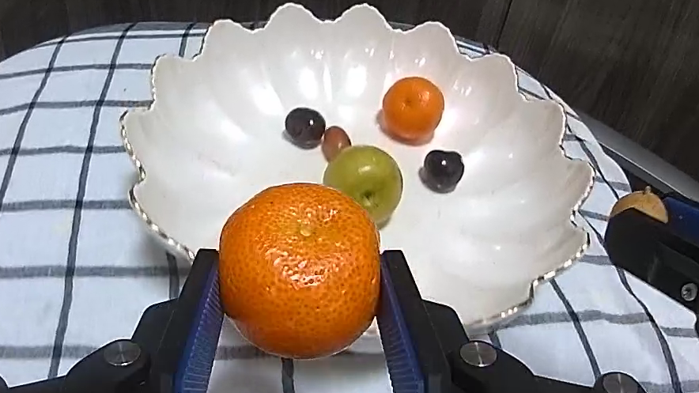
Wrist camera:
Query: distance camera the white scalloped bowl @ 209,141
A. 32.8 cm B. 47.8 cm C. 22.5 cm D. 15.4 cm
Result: A. 32.8 cm
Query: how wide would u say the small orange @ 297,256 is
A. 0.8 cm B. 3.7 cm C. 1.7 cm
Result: B. 3.7 cm
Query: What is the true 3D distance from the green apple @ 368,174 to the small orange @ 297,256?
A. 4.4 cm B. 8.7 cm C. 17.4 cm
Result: C. 17.4 cm
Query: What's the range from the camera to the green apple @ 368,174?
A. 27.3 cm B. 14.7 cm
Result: A. 27.3 cm
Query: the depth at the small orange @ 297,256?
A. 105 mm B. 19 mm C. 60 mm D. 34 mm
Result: A. 105 mm
